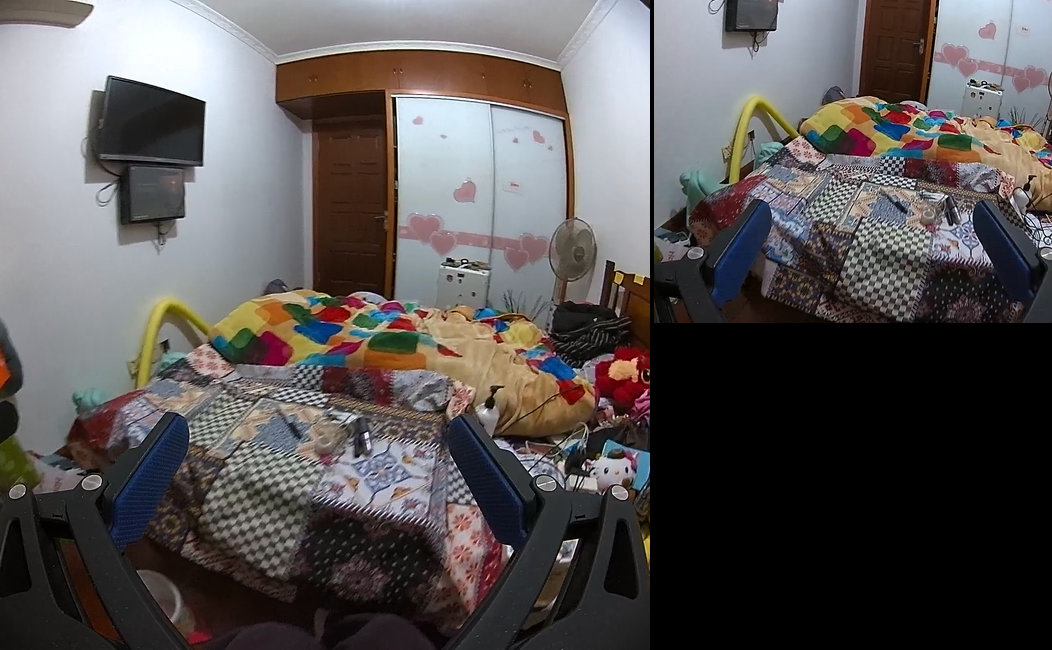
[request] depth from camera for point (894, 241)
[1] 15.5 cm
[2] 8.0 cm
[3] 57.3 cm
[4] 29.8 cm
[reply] 3
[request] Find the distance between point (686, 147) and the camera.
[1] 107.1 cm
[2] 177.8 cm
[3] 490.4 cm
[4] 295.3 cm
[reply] 1
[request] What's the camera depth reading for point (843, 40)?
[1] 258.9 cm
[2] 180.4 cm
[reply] 1
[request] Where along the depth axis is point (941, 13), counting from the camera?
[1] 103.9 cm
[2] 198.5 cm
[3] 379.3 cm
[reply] 2
